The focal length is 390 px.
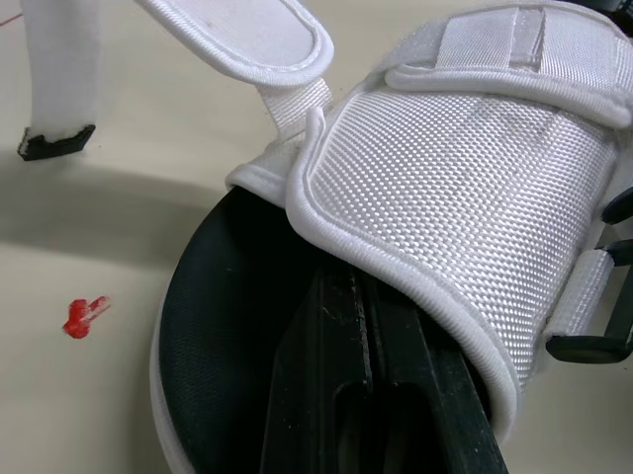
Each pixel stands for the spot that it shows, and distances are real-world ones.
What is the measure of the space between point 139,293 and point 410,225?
3.44 inches

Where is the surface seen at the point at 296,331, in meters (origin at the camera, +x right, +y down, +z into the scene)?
(-0.004, 0.016, 0.065)

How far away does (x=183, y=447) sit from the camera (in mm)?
78

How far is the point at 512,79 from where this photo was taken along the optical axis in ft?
0.317

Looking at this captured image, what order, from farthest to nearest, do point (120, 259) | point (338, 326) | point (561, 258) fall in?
point (120, 259) → point (561, 258) → point (338, 326)

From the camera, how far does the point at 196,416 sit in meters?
0.081

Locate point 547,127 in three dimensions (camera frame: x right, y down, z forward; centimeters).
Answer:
(5.5, -2.6, 9.4)

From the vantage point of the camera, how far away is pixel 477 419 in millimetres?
54

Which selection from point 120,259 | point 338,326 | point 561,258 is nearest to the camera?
point 338,326

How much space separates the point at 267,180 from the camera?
0.317 feet

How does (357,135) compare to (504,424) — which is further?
(357,135)

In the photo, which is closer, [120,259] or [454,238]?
[454,238]

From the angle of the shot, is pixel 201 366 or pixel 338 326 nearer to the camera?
pixel 338 326

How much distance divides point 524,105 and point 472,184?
3.3cm

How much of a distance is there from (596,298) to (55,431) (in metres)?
0.125

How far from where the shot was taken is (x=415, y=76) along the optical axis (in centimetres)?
10.1

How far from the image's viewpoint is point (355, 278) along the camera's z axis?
7.2 centimetres

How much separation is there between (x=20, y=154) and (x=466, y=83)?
158mm

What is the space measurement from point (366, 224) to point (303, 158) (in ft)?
0.086

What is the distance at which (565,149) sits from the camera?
0.093 m

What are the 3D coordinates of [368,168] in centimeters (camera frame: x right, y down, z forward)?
(1.0, -1.5, 8.3)

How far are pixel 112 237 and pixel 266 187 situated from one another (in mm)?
66

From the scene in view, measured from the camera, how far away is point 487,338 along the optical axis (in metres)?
0.064
